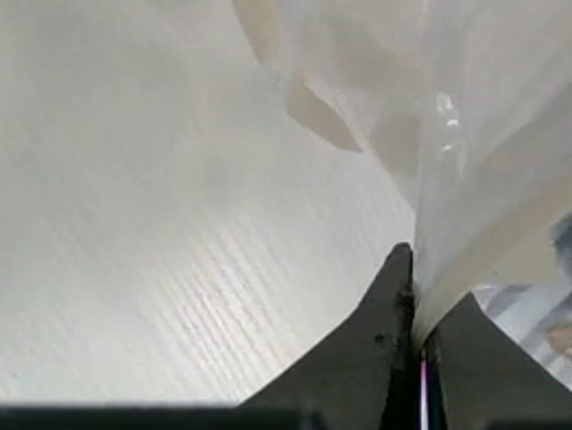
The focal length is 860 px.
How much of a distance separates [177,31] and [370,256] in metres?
0.130

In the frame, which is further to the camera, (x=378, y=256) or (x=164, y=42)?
(x=378, y=256)

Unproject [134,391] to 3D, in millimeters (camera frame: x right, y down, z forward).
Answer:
(-55, 64, 333)

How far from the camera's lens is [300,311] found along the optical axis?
0.368 metres

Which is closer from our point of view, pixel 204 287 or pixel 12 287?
pixel 12 287

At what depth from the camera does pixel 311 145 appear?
1.210 feet

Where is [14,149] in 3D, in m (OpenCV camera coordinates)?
(-0.092, -0.023, 0.309)

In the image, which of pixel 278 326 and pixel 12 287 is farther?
pixel 278 326

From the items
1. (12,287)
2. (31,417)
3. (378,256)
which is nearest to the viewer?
(31,417)

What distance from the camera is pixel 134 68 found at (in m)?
0.329

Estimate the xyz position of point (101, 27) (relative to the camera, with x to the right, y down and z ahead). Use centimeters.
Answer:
(-6.7, -7.0, 32.2)

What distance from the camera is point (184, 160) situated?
1.116 feet

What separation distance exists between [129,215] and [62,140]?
0.119 ft

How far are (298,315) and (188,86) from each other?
0.346 ft

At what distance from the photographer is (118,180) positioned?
0.327 meters

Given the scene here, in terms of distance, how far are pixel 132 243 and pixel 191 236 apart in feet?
0.076

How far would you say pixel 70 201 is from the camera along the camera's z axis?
1.047 feet

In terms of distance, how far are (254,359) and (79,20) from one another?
148mm

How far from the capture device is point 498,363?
0.092 meters

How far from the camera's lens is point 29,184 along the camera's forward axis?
31.2 centimetres

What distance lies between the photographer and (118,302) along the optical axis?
0.329m

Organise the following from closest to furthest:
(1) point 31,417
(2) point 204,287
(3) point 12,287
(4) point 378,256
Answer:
(1) point 31,417, (3) point 12,287, (2) point 204,287, (4) point 378,256
